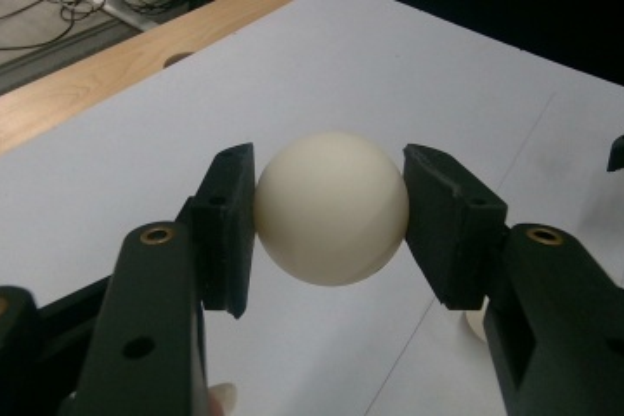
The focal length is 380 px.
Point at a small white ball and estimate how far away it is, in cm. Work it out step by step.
Position in the image: (331, 203)
Edges: (255, 208), (408, 208)
Size in the image = 408 - 255 = 153 px
True size ≈ 4.2 cm
Distance from the camera = focal length * true size / size in the image = 380 * 4.2 / 153 = 10.4 cm
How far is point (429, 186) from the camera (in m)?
0.095
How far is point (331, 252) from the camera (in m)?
0.098
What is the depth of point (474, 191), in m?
0.084
